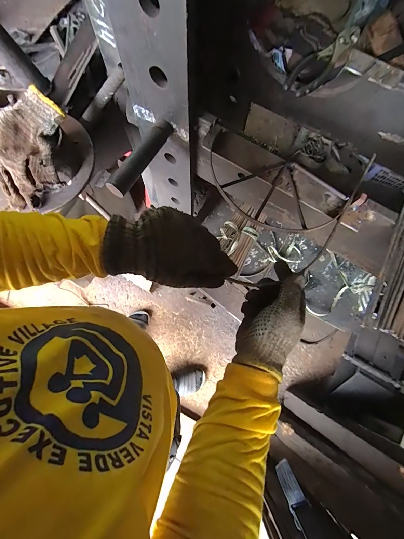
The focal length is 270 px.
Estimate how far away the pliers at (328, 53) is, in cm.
46.7
